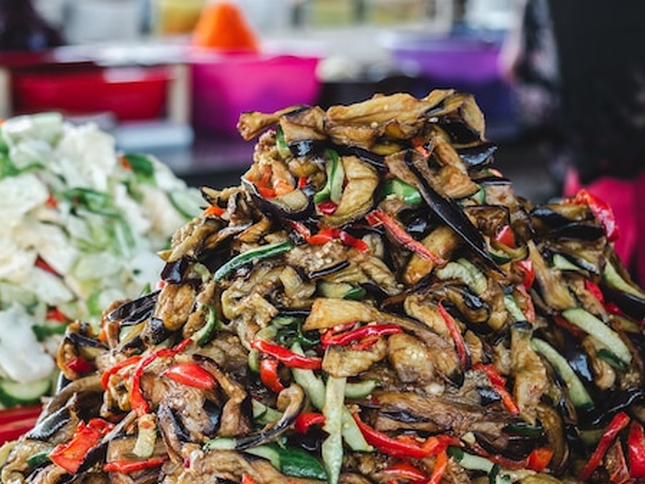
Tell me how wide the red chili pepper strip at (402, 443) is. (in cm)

1.1 centimetres

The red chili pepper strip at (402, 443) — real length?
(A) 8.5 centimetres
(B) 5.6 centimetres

(B) 5.6 centimetres

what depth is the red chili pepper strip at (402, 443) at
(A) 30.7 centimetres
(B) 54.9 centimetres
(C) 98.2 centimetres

(C) 98.2 centimetres

